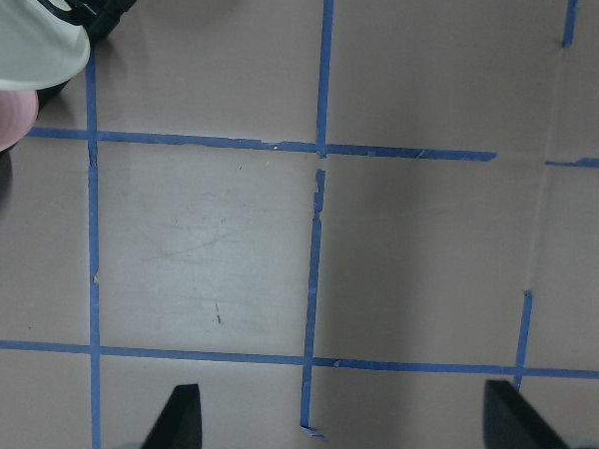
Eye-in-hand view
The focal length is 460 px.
Prompt: Quick one: depth of the spot at pixel <315, 198> in inches?
Response: 19.6

Prompt: Quick one: depth of the spot at pixel <73, 163> in inches?
Response: 19.5

Prompt: Quick one: depth of the spot at pixel <218, 106> in inches?
Response: 19.0

Prompt: Quick one: depth of the spot at pixel <47, 108> in inches?
Response: 19.1

Prompt: Quick one: depth of the spot at pixel <345, 135> in inches?
Response: 19.2

Prompt: Quick one: depth of the spot at pixel <197, 73> in inches?
Response: 18.8

Prompt: Give me the depth of the spot at pixel <432, 288>. Report lengths in inches.
Response: 20.2

